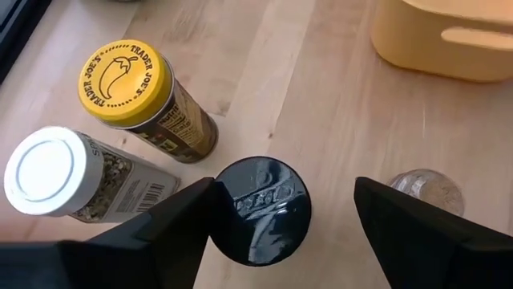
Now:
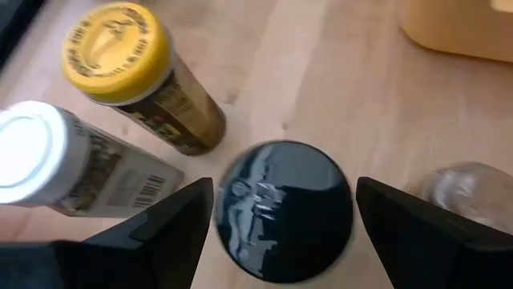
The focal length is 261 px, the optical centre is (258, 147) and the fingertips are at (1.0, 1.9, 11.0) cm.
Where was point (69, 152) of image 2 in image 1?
[89, 171]
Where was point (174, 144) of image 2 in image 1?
[173, 155]
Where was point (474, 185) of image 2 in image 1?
[422, 187]
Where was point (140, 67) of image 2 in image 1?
[146, 97]
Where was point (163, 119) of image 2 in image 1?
[164, 136]
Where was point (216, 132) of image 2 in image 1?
[209, 141]
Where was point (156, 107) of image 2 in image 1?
[159, 127]
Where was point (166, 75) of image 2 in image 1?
[167, 101]
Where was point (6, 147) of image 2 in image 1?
[35, 167]
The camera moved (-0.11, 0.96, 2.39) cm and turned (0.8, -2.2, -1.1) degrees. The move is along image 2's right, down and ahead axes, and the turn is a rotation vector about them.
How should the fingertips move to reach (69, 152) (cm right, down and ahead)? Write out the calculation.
In image 1: (89, 171)
Lens distortion: small
Without the rotation = (89, 171) rotated by (-0.8, 2.2, 1.1) degrees = (102, 171)
Disparity in x = 102 − 69 = 33 px
Pixels from centre = 102 − 258 = -156 px
Depth = (focal length × move right − pixels from centre × move ahead) ÷ disparity = (261 × (-0.11) − (-156) × 2.39) ÷ 33 = (-28.71 − (-372.84)) ÷ 33 = 344.13 ÷ 33 = 10.4 cm
Right of the camera ≈ -7.7 cm
Down from the camera ≈ 0.2 cm
Offset = (right, down, depth) − fingertips = (-7.7, 0.2, 10.4) − (1.0, 1.9, 11.0) = (-8.7, -1.7, -0.6) cm
Would the fingertips close on that exact spot? no
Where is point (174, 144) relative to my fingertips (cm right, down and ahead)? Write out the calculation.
In image 1: (173, 155)
Lens distortion: small
Without the rotation = (173, 155) rotated by (-0.8, 2.2, 1.1) degrees = (184, 157)
Disparity in y = 157 − 144 = 13 px
Pixels from centre = 157 − 147 = 10 px
Depth = (focal length × move down − pixels from centre × move ahead) ÷ disparity = (261 × 0.96 − 10 × 2.39) ÷ 13 = (250.56 − 23.9) ÷ 13 = 226.66 ÷ 13 = 17.4 cm
Right of the camera = (x − centre x) × depth ÷ focal length = (174 − 258) × 17.4 ÷ 261 = -5.6 cm
Down from the camera = (y − centre y) × depth ÷ focal length = (144 − 147) × 17.4 ÷ 261 = -0.2 cm
Offset = (right, down, depth) − fingertips = (-5.6, -0.2, 17.4) − (1.0, 1.9, 11.0) = (-6.6, -2.1, 6.4) cm
Would the fingertips close on that exact spot? no
